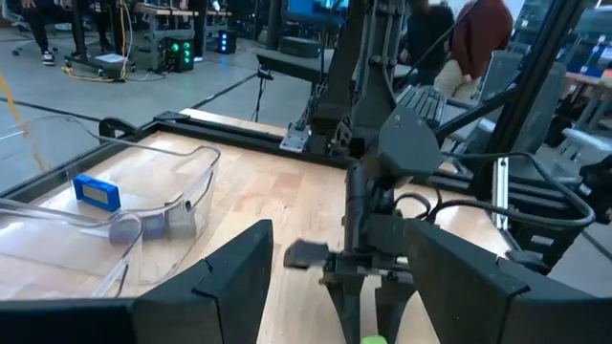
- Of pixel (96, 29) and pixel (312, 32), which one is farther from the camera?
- pixel (96, 29)
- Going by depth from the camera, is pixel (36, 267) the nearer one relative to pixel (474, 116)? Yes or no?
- yes
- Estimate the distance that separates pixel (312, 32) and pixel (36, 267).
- 99.9 centimeters
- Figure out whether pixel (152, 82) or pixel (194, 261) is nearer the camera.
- pixel (194, 261)
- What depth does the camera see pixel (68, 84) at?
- 334.5 centimeters
